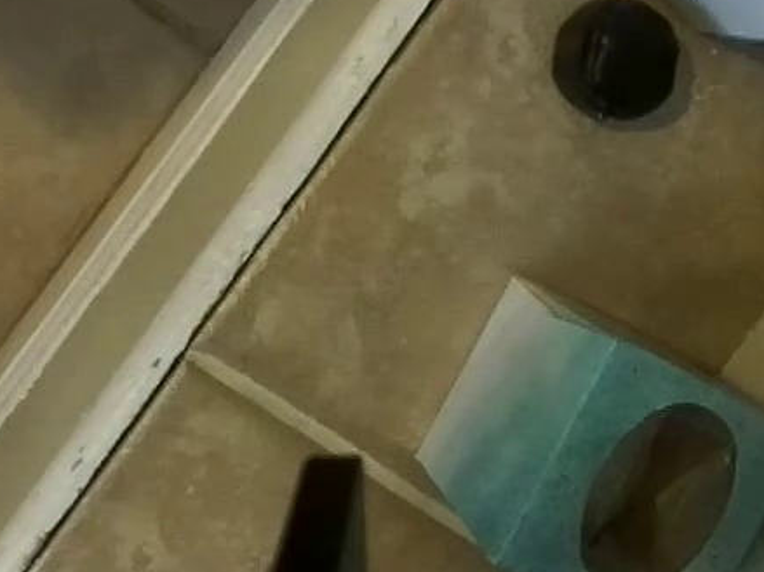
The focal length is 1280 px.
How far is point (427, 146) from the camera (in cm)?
61.4
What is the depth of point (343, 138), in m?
0.602
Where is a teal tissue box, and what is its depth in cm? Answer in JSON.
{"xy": [606, 463], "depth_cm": 54.4}
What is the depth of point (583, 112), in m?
0.614
